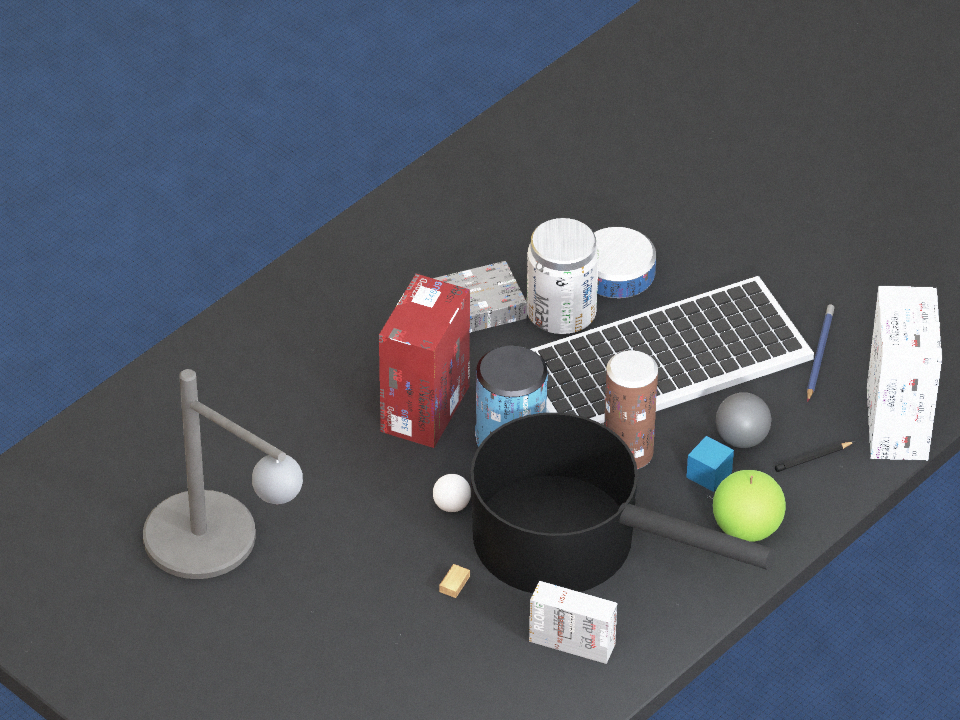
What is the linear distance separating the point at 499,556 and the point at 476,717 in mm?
184

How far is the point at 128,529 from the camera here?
3851 millimetres

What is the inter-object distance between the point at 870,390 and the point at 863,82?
53.1 centimetres

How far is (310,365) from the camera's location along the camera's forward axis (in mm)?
4017

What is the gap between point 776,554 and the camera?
3832 millimetres

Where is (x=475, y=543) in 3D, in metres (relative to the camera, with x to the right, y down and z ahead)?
(-0.005, 0.189, 3.825)

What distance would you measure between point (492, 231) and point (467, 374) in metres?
0.25

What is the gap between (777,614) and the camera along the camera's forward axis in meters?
4.99

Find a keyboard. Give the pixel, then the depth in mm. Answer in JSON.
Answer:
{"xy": [680, 347], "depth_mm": 4015}

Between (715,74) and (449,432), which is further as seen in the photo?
(715,74)

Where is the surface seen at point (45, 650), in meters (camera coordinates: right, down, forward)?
(-0.437, 0.292, 3.737)

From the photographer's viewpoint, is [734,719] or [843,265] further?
[734,719]

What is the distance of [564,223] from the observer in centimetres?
401.2

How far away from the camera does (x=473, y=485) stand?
12.362ft

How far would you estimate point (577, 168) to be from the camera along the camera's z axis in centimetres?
423.6

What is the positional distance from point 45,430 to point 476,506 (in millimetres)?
495

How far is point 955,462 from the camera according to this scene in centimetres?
517.9
